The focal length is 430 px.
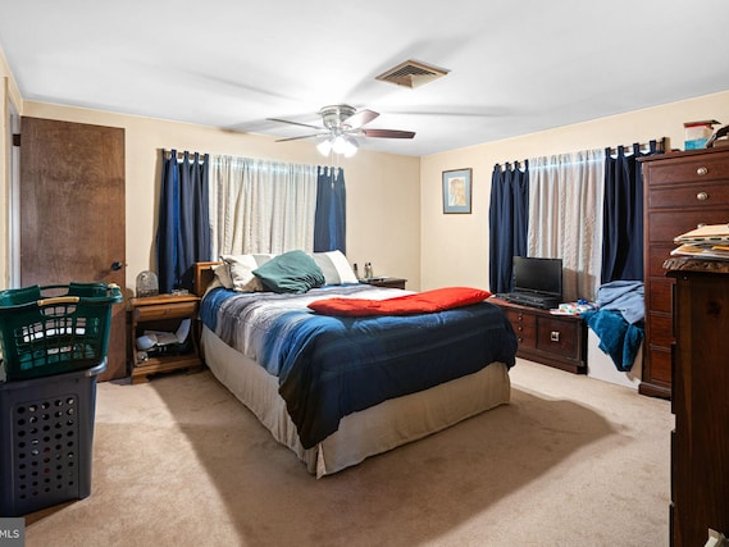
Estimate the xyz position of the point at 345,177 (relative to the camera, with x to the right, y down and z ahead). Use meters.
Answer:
(-0.24, -1.19, 5.35)

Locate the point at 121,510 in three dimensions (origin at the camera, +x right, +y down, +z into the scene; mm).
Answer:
(-1131, 1101, 1956)

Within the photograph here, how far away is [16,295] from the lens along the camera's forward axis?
2144 millimetres

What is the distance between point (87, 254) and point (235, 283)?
1.22 meters

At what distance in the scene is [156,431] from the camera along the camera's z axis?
2.76 m

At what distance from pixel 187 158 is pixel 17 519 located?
3.26 metres

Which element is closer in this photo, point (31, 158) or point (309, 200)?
point (31, 158)

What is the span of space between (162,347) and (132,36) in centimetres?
257

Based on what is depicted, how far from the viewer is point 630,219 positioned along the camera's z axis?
4.06m

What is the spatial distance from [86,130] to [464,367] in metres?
3.50

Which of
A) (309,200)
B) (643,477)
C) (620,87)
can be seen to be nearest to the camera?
(643,477)

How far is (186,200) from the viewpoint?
412 cm

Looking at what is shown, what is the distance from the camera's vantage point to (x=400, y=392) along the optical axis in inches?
99.2

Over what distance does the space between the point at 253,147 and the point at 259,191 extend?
0.48 meters

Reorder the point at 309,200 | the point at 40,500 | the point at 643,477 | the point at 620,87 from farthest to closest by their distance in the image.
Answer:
the point at 309,200 → the point at 620,87 → the point at 643,477 → the point at 40,500

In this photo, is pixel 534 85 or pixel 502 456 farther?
pixel 534 85

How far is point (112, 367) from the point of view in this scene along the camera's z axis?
3664mm

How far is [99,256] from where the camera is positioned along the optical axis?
3.56 meters

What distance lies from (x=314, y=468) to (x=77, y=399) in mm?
1209

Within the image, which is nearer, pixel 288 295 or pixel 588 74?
pixel 588 74

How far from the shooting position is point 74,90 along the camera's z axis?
3227 mm

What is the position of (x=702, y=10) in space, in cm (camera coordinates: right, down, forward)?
(169, -132, 224)

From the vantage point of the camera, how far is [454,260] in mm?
5772
